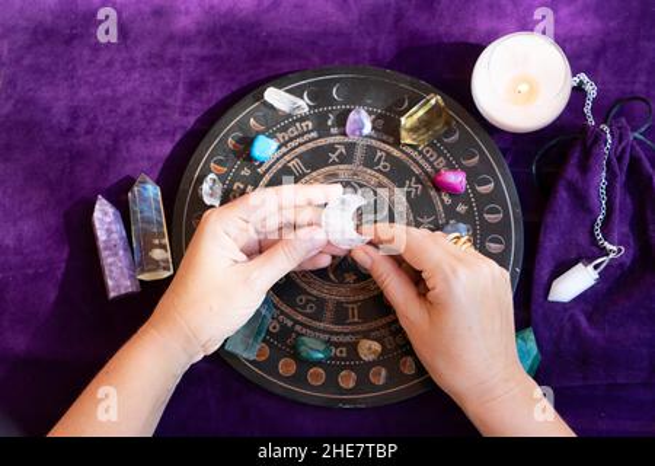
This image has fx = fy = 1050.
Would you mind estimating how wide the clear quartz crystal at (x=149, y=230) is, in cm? Best guess: 2.7 centimeters.
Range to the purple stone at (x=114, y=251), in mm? It's about 902 millimeters away.
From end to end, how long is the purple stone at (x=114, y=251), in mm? Best guess, 87 millimeters.
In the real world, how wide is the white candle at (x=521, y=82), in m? roughly 0.085 meters
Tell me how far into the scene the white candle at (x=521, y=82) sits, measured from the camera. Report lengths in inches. Somewhere near 34.9 inches.
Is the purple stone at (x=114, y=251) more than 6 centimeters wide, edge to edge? Nope.
